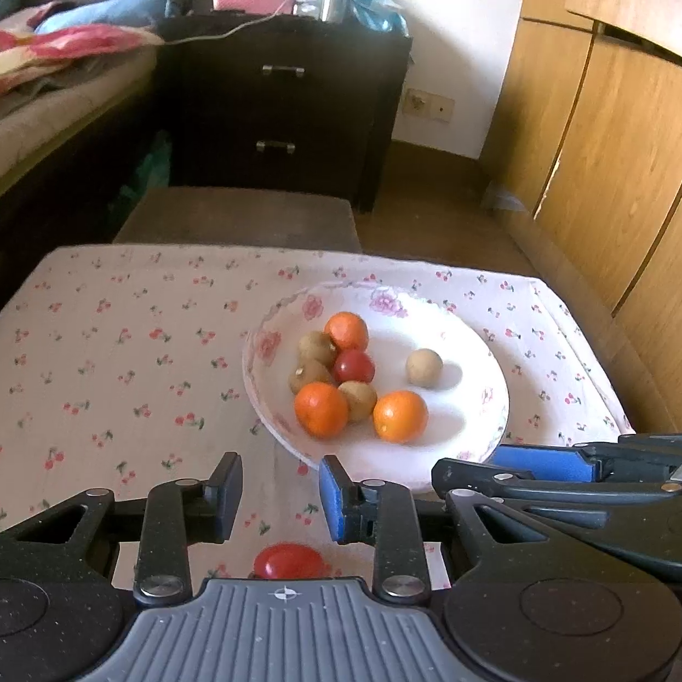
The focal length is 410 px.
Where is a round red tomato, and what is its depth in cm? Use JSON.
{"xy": [354, 364], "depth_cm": 27.3}
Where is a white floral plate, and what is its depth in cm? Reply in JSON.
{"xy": [466, 404], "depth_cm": 27.8}
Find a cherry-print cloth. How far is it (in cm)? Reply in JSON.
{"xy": [104, 377], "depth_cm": 27.8}
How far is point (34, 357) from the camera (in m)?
0.281
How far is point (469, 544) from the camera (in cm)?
7.3
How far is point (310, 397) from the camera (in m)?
0.243
